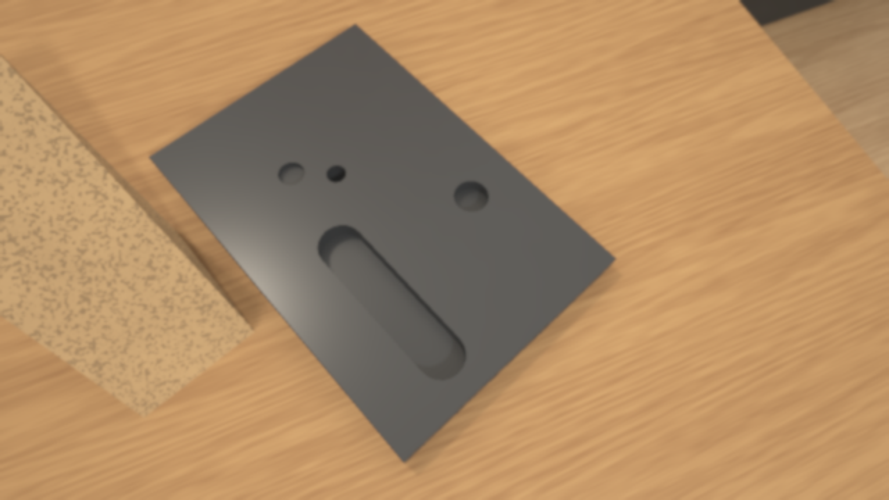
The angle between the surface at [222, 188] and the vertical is 90°.
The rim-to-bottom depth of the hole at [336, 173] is 0.01 m.
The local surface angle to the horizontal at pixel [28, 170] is 61°.
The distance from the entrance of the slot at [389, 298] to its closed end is 0.01 m.
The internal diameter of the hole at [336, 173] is 0.01 m.
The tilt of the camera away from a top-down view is 23°.
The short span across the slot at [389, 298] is 0.02 m.
